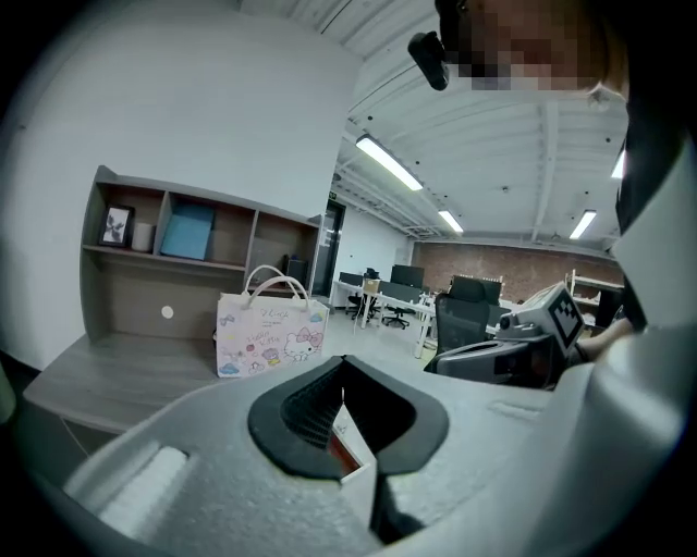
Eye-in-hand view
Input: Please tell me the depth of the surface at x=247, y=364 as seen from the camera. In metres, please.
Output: 0.4m
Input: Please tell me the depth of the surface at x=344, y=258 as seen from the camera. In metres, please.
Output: 4.1m
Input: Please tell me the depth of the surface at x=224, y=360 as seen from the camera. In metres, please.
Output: 0.4m
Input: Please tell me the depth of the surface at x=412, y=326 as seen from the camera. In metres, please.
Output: 3.7m
